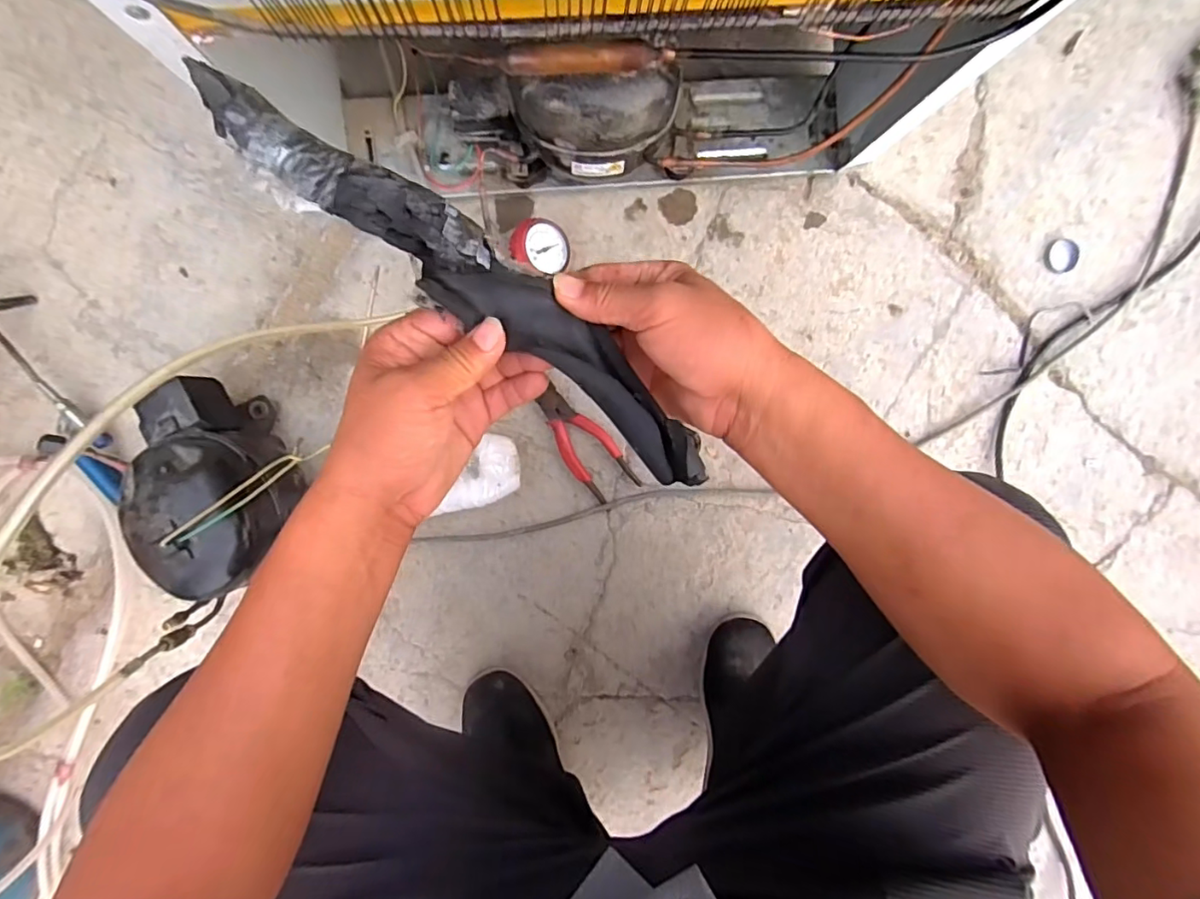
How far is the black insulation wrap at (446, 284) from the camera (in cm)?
28.7
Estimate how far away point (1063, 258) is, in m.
0.67
